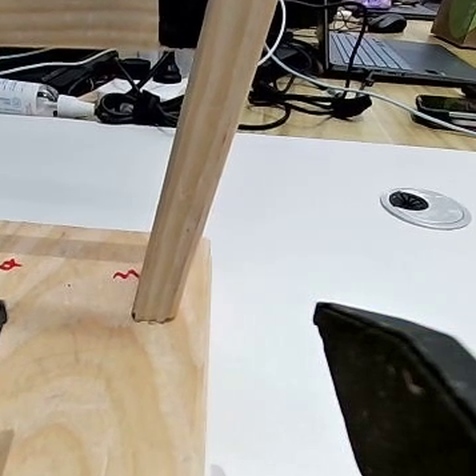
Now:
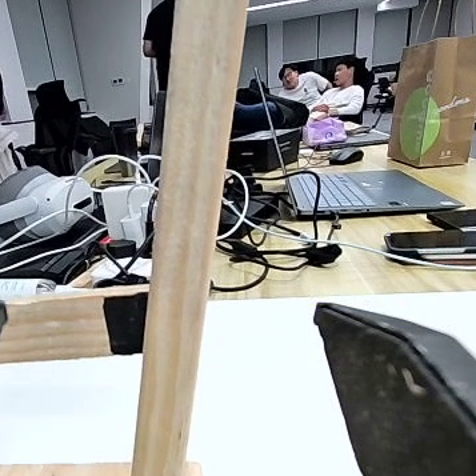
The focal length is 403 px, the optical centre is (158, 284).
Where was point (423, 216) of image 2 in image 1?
[457, 90]
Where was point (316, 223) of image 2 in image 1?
[347, 79]
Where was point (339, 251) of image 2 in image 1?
[368, 103]
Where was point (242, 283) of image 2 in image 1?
[260, 123]
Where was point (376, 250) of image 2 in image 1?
[406, 106]
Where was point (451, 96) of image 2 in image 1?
out of view
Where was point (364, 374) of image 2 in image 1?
on the gripper
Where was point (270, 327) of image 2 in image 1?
[285, 159]
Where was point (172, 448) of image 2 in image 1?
[213, 156]
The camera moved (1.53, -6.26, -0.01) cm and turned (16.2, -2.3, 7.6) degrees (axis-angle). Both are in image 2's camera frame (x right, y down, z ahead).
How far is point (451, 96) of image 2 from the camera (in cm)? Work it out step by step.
In image 1: out of view, so can't triangulate
Depth by eye ≈ 91.1 cm
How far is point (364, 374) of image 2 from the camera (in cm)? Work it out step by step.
In image 1: it moves with the camera, so can't triangulate
Depth by eye ≈ 7.8 cm
